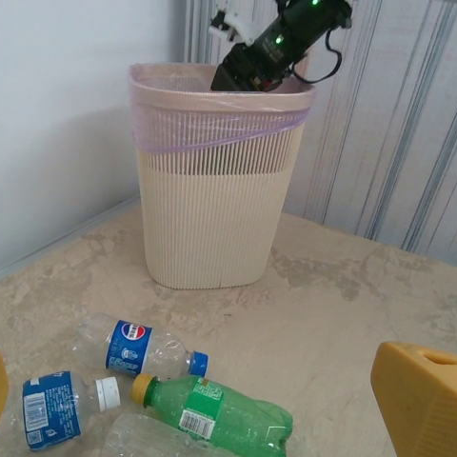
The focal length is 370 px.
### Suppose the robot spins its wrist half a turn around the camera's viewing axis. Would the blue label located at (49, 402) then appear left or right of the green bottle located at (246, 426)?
right

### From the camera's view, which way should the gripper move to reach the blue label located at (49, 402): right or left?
left

